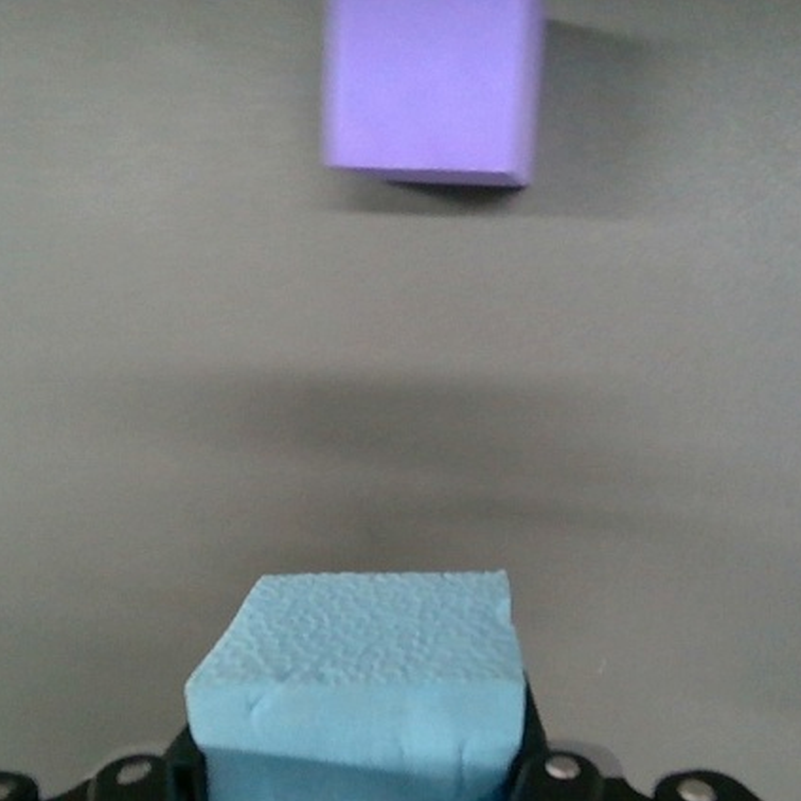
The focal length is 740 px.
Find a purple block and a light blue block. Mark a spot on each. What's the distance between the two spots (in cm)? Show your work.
Purple block: pixel (432, 78), depth ≈ 22.3 cm
Light blue block: pixel (356, 699), depth ≈ 11.6 cm
Difference in the image plane ≈ 15.5 cm
Depth difference = 22.3 - 11.6 = 10.7 cm
Total distance = √(difference in the image plane² + depth difference²) = √(15.5² + 10.7²) = 18.8 cm
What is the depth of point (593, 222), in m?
0.278
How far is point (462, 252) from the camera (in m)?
0.293
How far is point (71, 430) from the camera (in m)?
0.362
